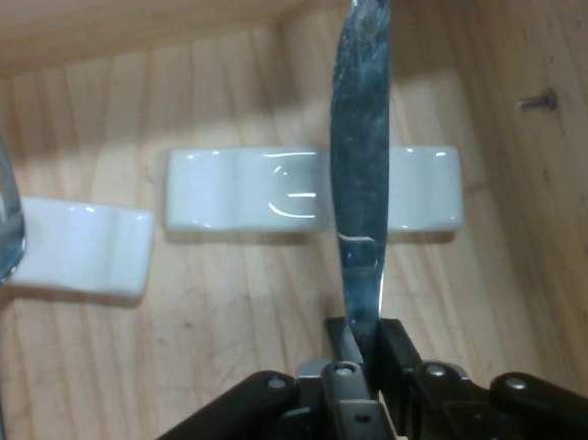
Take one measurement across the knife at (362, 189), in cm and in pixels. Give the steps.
Real span: about 1.6 cm
Edge pixels: (332, 189), (388, 190)
Span in the image = sqrt((388 - 332)^2 + (190 - 189)^2) = 56 px
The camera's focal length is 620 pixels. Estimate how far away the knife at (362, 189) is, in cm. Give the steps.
Distance = focal length * real span / span in the image = 620 * 1.6 / 56 = 17.7 cm
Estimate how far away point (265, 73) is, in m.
0.262
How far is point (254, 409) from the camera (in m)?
0.123
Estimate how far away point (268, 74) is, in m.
0.262
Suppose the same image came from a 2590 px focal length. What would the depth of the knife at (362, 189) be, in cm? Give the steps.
Distance = focal length * real span / span in the image = 2590 * 1.6 / 56 = 74.0 cm
